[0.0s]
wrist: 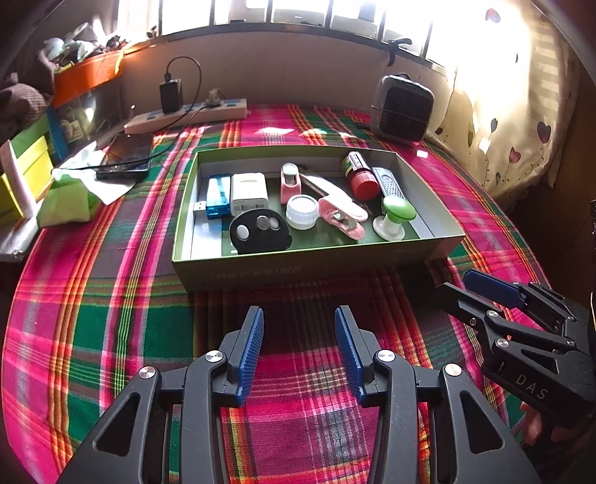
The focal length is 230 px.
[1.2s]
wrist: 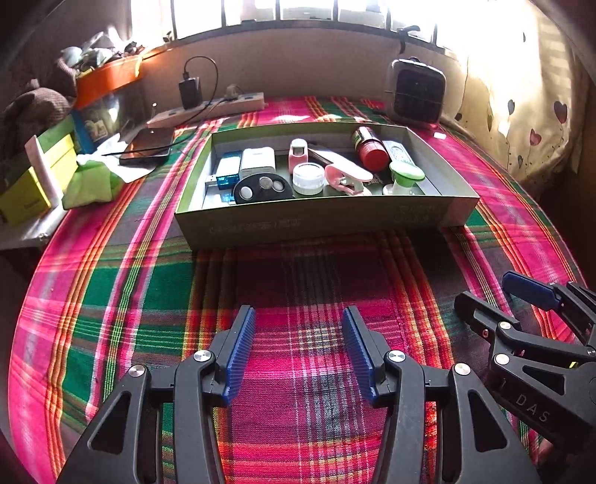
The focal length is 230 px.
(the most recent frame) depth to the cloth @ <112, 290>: 13 cm
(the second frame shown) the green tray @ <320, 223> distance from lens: 15 cm
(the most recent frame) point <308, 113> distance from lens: 36 cm
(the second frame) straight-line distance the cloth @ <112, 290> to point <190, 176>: 11 cm
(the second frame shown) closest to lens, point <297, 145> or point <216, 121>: Point <297, 145>
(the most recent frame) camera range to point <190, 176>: 16 cm
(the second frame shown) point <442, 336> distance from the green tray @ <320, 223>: 11 cm
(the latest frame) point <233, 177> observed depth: 19 cm
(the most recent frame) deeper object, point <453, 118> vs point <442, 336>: Point <453, 118>
